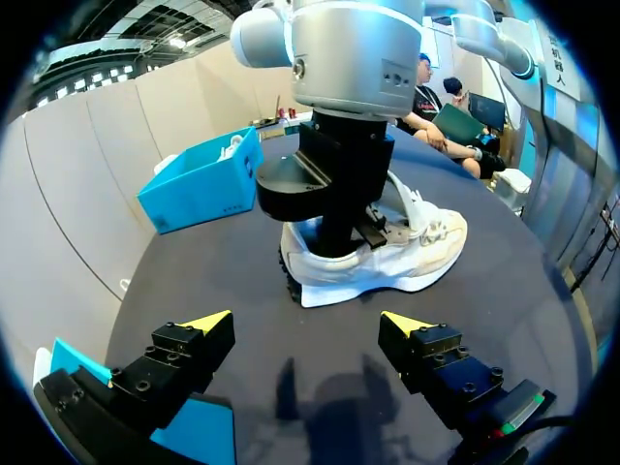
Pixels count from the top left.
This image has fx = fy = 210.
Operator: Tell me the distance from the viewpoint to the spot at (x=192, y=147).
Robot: 657 millimeters
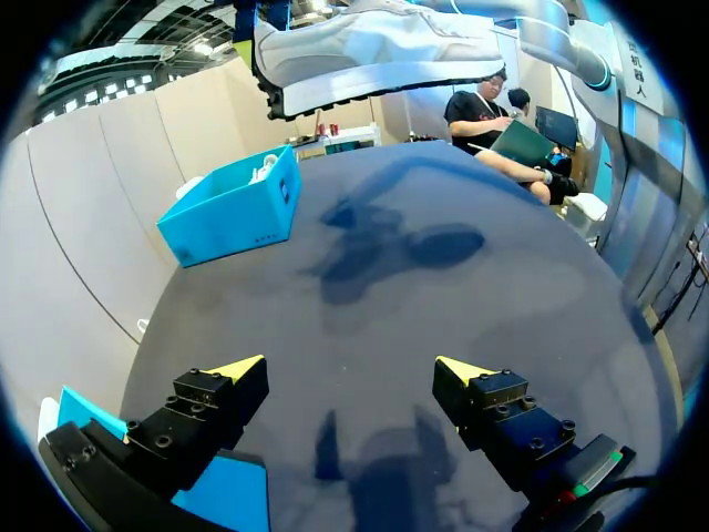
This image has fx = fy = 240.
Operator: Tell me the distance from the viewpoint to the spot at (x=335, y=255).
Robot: 410 millimeters
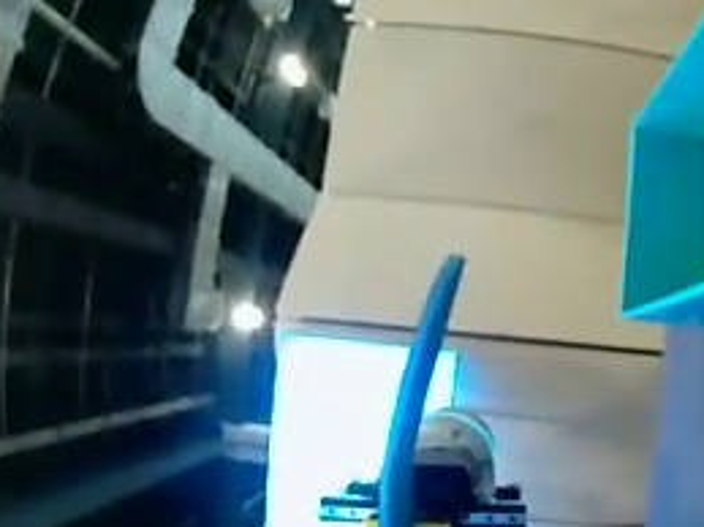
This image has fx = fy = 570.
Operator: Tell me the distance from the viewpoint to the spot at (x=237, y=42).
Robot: 5791 millimeters
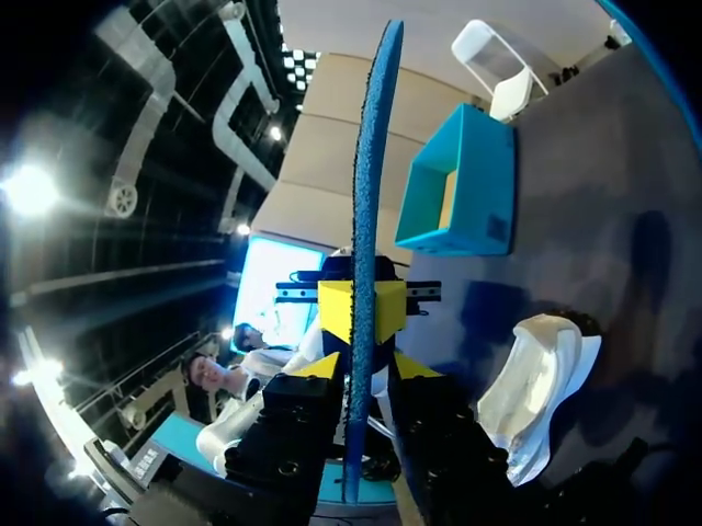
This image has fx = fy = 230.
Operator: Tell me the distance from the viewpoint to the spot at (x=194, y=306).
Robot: 4226 millimeters
